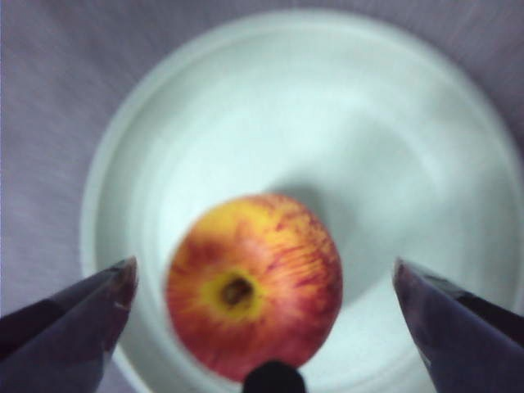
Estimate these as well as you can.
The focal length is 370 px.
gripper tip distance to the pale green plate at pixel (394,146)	8.9 centimetres
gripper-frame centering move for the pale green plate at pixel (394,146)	6.0 centimetres to the right, 3.0 centimetres up
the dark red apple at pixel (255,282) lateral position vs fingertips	0.4 centimetres to the left
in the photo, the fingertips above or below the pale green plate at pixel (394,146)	below
